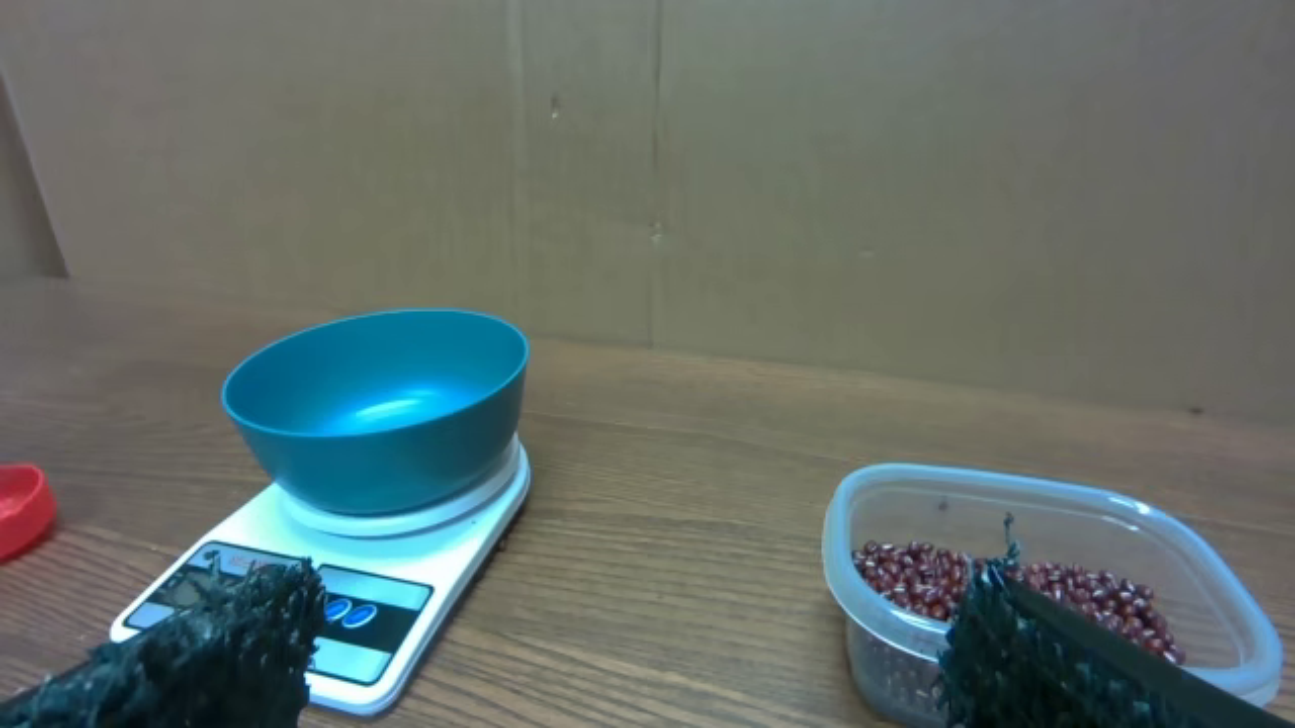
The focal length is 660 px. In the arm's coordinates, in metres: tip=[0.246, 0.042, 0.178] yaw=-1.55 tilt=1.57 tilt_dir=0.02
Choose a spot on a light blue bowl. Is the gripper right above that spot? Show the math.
Light blue bowl: at (375, 403)
Where the gripper would land: below the image
Gap right in the image ≈ -0.182 m
Gap up in the image ≈ 0.322 m
Image right, in the arm's axes = (cos(yaw), sin(yaw)) = (cos(-1.55), sin(-1.55)) = (0.021, -1.000)
Image up, in the arm's axes = (-sin(yaw), cos(yaw)) = (1.000, 0.021)
Move = gap right × image right + gap up × image up = -0.182 × (0.021, -1.000) + 0.322 × (1.000, 0.021) = (0.318, 0.189) m
New position = tip + move = (0.246, 0.042) + (0.318, 0.189) = (0.564, 0.231) m
Length of the move = √(0.318² + 0.189²) = 0.370 m
Lined up (within 0.02 m)? 0.370 ≥ 0.02, so no
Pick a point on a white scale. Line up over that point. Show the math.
White scale: at (397, 563)
Where the gripper would land: below the image
Gap right in the image ≈ -0.127 m
Gap up in the image ≈ 0.195 m
Image right, in the arm's axes = (cos(yaw), sin(yaw)) = (cos(-1.55), sin(-1.55)) = (0.021, -1.000)
Image up, in the arm's axes = (-sin(yaw), cos(yaw)) = (1.000, 0.021)
Move = gap right × image right + gap up × image up = -0.127 × (0.021, -1.000) + 0.195 × (1.000, 0.021) = (0.192, 0.131) m
New position = tip + move = (0.246, 0.042) + (0.192, 0.131) = (0.438, 0.173) m
Length of the move = √(0.192² + 0.131²) = 0.232 m
Already lined up (within 0.02 m)? 0.232 ≥ 0.02, so no
